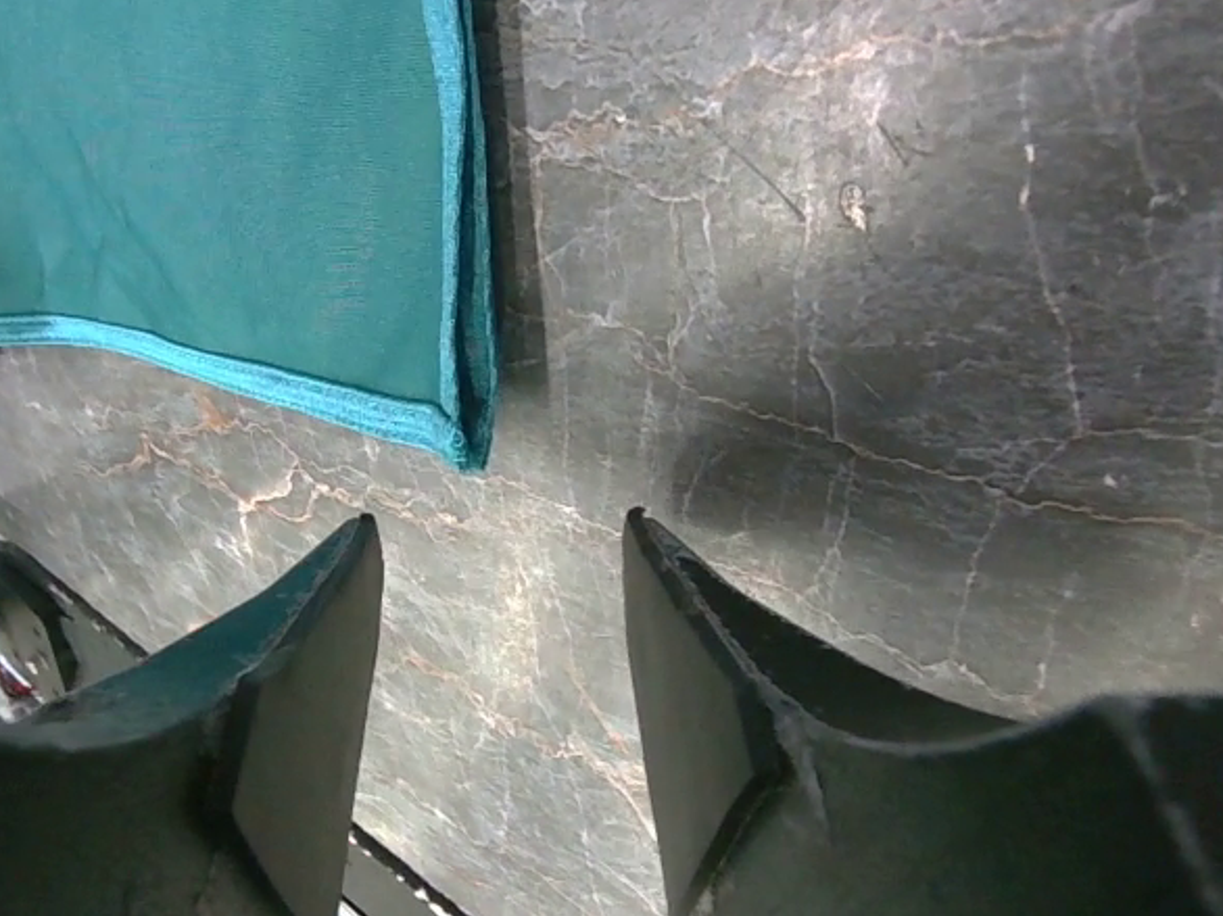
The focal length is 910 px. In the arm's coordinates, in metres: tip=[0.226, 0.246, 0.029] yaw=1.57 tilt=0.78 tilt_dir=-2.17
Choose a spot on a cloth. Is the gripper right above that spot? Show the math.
Cloth: at (174, 103)
Where the gripper would land: (581, 481)
Error right in the image ≈ -0.108 m
Error up in the image ≈ 0.058 m
Image right, in the arm's axes = (cos(yaw), sin(yaw)) = (cos(1.57), sin(1.57)) = (0.001, 1.000)
Image up, in the arm's axes = (-sin(yaw), cos(yaw)) = (-1.000, 0.001)
Move = error right * image right + error up * image up = -0.108 * (0.001, 1.000) + 0.058 * (-1.000, 0.001) = (-0.058, -0.108) m
Target = tip + move = (0.226, 0.246) + (-0.058, -0.108) = (0.168, 0.138) m
Length of the move = sqrt((-0.058)^2 + (-0.108)^2) = 0.123 m
Lined up (within 0.02 m)? 0.123 >= 0.02, so no
